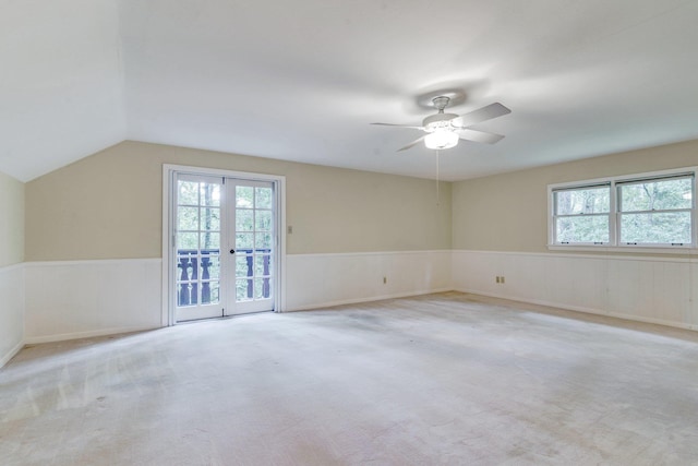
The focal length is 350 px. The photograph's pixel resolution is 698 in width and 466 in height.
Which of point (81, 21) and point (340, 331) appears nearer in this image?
point (81, 21)

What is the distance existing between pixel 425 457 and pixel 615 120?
3.71 meters

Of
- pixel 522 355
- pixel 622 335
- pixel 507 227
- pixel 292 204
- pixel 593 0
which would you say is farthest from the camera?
pixel 507 227

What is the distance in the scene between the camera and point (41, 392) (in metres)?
2.60

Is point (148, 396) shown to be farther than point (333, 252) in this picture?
No

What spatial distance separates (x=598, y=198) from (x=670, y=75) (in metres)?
3.10

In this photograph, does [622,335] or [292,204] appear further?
[292,204]

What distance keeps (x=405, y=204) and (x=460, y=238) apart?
153 centimetres

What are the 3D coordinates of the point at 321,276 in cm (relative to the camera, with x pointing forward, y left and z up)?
(573, 45, -71)

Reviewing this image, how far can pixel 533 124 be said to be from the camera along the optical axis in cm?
373

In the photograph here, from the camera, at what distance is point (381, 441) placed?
1986mm

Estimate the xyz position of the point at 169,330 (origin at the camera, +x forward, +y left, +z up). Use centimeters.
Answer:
(429, 219, -118)

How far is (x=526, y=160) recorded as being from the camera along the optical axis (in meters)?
5.48

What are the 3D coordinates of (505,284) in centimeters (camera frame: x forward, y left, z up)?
(647, -288, -94)

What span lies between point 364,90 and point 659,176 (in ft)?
14.4

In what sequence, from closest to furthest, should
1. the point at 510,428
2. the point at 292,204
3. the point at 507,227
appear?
the point at 510,428 < the point at 292,204 < the point at 507,227

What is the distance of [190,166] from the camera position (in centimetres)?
465

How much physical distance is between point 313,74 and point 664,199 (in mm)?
4944

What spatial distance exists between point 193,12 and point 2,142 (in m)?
2.00

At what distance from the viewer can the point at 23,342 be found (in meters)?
3.67

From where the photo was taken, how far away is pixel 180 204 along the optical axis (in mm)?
4641

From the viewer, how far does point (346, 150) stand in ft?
15.6

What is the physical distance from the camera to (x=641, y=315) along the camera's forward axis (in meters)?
4.80
